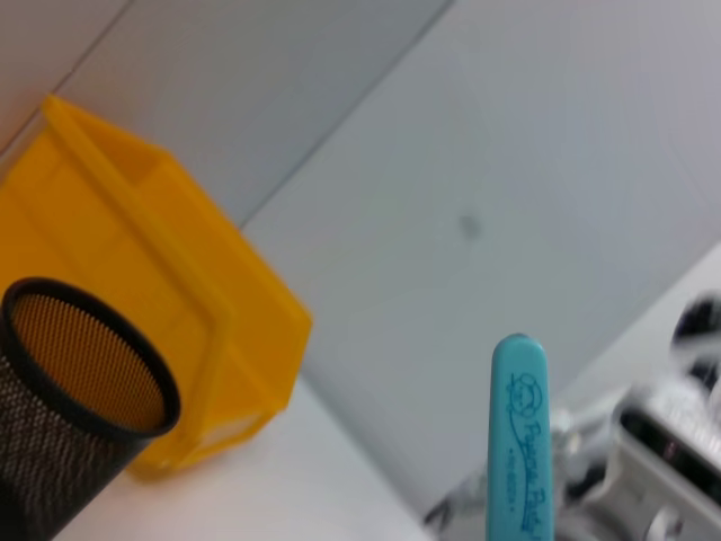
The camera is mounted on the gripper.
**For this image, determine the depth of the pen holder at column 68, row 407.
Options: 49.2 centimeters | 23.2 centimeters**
23.2 centimeters

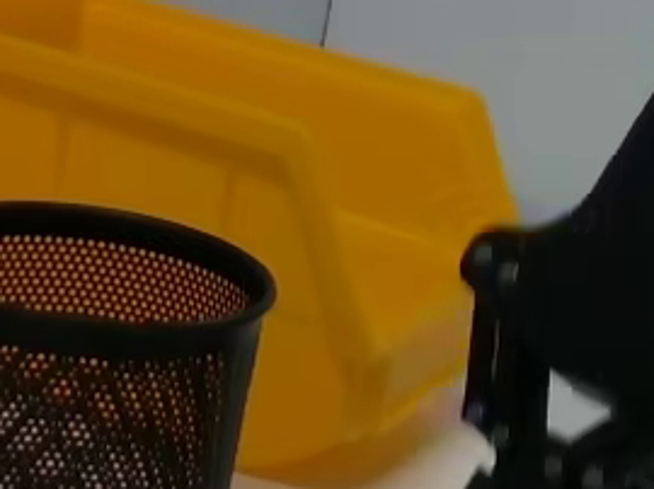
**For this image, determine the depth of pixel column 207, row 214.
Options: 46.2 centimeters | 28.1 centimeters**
46.2 centimeters

